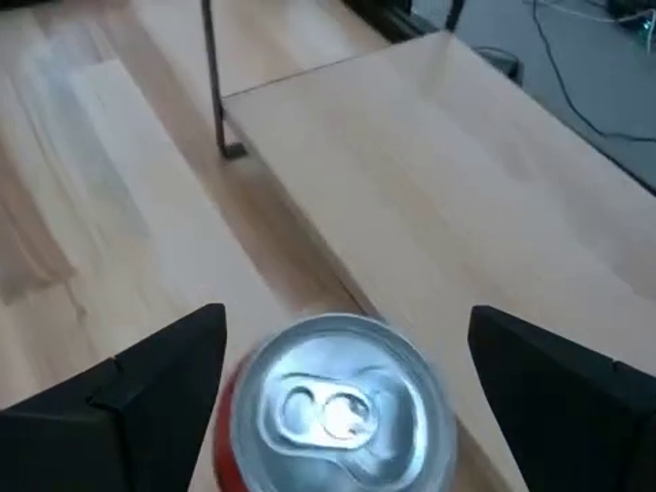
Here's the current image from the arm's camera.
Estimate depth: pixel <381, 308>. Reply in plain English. The depth of pixel <381, 308> is 207 millimetres.
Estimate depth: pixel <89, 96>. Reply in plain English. The depth of pixel <89, 96> is 328 millimetres.
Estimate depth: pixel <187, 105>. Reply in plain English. The depth of pixel <187, 105> is 337 millimetres.
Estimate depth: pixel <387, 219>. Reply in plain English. The depth of pixel <387, 219> is 237 millimetres.
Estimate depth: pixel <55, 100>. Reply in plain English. The depth of pixel <55, 100> is 322 millimetres.
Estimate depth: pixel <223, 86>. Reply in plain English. The depth of pixel <223, 86> is 354 millimetres.
